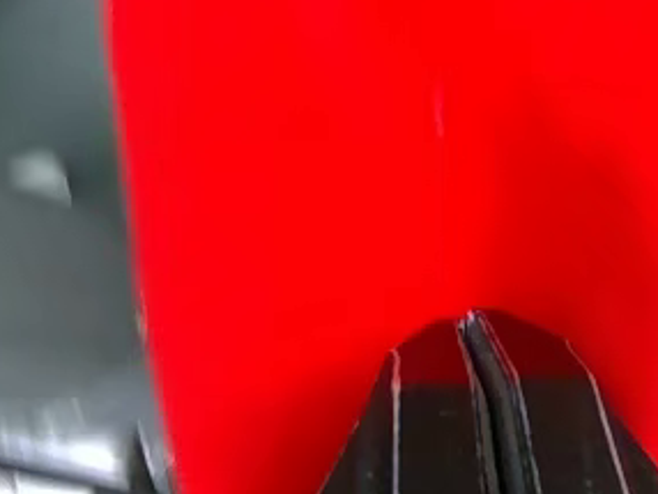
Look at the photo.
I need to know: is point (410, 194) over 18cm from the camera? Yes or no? no
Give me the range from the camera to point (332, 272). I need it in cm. 10.0cm
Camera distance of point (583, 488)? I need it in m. 0.064m
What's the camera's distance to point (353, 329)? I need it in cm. 9.8cm
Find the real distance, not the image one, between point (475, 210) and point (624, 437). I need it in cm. 3.7cm
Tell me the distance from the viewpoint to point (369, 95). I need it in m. 0.105m
